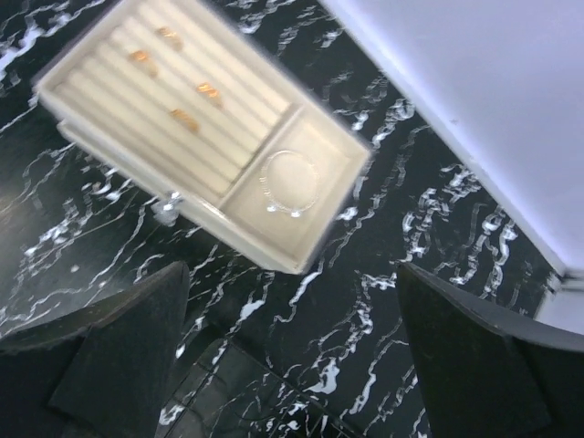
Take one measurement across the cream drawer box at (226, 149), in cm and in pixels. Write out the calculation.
Actual size: about 23.4 cm
Endpoints: (89, 30), (324, 235)
Apparent size = sqrt((324 - 89)^2 + (235 - 30)^2) = 312 px
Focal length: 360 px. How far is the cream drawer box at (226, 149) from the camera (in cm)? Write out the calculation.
Distance from the camera = focal length * actual size / apparent size = 360 * 23.4 / 312 = 27.0 cm
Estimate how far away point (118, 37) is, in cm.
26.6
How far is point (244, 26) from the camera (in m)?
0.401
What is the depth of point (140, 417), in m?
0.101
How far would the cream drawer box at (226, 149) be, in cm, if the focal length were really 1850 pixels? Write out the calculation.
Distance from the camera = focal length * actual size / apparent size = 1850 * 23.4 / 312 = 138.8 cm
